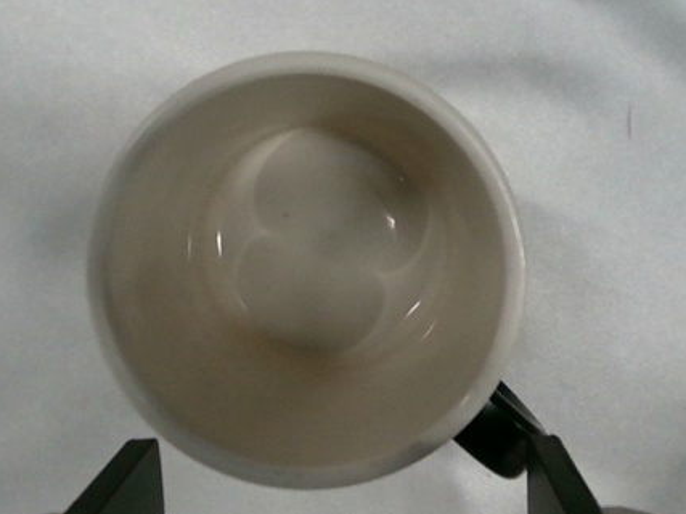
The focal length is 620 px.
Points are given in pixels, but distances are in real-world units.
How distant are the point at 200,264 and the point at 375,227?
6.0 cm

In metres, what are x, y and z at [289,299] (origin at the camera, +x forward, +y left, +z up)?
(0.215, 0.018, -0.014)

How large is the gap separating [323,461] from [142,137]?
11.3cm

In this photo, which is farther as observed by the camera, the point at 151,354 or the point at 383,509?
the point at 383,509

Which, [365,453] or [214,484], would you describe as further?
[214,484]

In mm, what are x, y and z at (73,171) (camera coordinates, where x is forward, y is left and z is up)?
(215, 91, 29)

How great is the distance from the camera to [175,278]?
20.1 cm

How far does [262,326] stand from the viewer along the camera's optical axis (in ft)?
0.70

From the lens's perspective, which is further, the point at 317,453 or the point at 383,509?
the point at 383,509

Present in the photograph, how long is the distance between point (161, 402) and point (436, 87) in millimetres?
132

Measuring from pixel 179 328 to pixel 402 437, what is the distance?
0.244 ft

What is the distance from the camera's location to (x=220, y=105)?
0.652ft

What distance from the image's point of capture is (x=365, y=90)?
7.95 inches

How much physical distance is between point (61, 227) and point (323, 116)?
9.6cm

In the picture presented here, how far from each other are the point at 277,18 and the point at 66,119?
0.259 ft

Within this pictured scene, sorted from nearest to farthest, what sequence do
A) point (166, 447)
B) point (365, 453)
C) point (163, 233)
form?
point (365, 453)
point (163, 233)
point (166, 447)

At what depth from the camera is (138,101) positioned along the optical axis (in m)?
0.21

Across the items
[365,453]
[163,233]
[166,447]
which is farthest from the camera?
[166,447]

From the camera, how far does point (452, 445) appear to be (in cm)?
22.0

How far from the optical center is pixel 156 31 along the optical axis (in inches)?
8.29

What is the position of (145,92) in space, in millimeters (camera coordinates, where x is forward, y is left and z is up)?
(212, 67, 56)

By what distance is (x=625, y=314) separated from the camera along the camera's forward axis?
0.703 ft

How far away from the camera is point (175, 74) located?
0.21m
